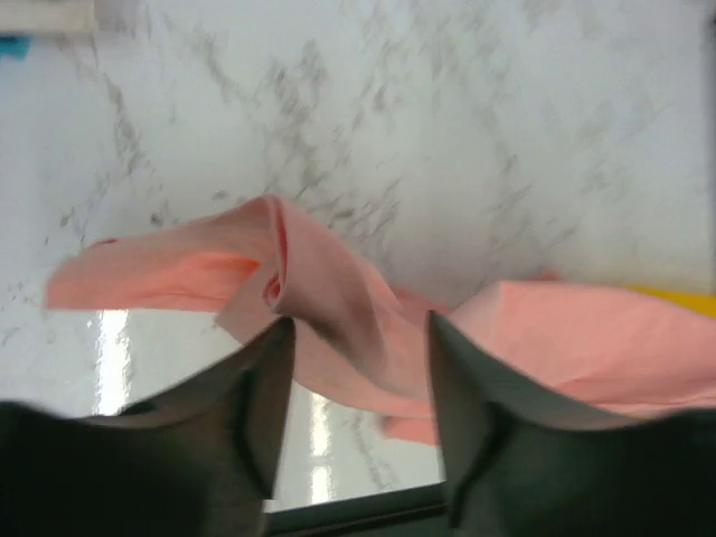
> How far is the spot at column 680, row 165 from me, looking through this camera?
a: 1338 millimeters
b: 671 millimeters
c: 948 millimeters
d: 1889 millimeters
b
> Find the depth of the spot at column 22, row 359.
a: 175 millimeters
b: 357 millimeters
b
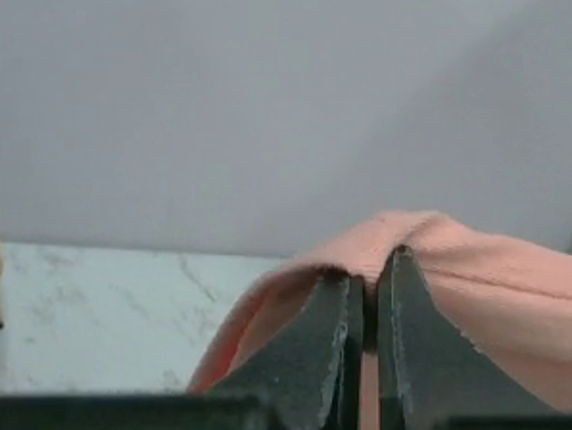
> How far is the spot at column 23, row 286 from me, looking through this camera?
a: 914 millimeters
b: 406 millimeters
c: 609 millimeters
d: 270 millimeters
a
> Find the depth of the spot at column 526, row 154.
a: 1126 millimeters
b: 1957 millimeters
a
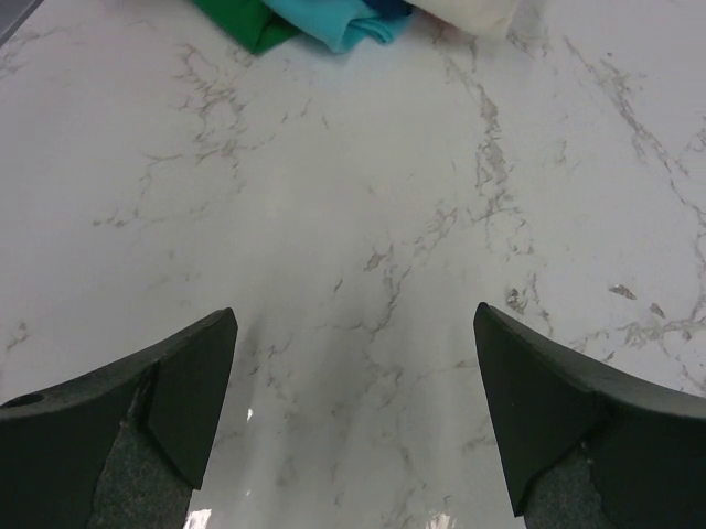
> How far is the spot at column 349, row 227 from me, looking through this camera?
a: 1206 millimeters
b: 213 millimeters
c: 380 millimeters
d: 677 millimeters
b
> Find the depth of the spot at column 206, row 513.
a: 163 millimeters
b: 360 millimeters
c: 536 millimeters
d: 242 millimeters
a
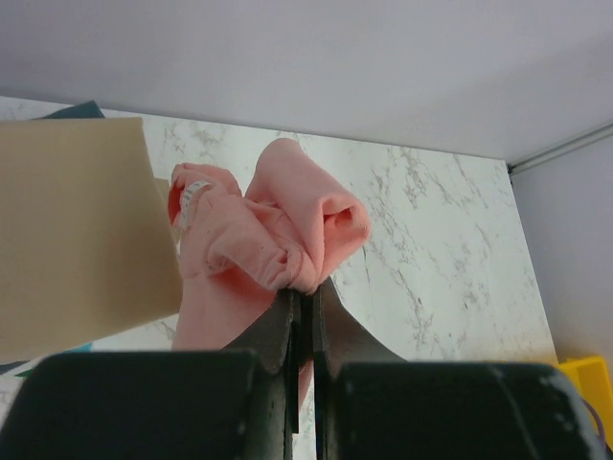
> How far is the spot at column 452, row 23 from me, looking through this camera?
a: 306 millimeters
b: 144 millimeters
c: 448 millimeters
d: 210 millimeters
c
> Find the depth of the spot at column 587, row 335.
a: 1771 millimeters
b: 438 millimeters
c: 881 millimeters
c
